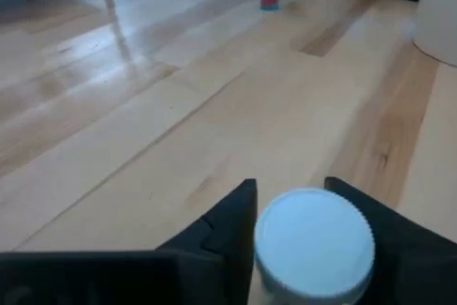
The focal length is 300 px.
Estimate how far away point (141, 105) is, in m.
0.203
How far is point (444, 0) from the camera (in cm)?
24.3
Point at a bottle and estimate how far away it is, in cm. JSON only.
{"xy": [269, 3], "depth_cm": 34.1}
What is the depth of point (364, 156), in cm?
17.4
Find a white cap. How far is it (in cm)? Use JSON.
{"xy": [314, 238], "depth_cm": 6.6}
